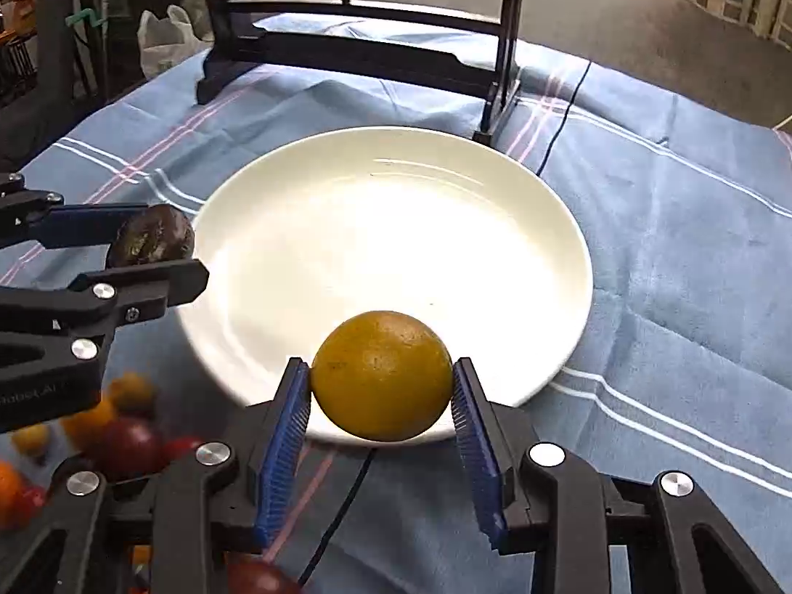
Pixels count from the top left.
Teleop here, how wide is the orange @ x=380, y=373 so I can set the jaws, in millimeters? In reality, the orange @ x=380, y=373 is 38 millimeters wide.
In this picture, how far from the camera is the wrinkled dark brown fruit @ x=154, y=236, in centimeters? The camera is separated from the wrinkled dark brown fruit @ x=154, y=236 by 15.5 centimeters.
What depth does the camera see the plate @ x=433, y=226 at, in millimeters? The plate @ x=433, y=226 sits 315 millimeters from the camera.
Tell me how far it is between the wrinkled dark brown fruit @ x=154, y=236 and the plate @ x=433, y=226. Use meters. Straight-line distance, the wrinkled dark brown fruit @ x=154, y=236 to the plate @ x=433, y=226: 0.203 meters.
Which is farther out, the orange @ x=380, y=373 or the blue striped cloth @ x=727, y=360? In terms of distance to the camera, between the orange @ x=380, y=373 and the blue striped cloth @ x=727, y=360 the larger belongs to the blue striped cloth.
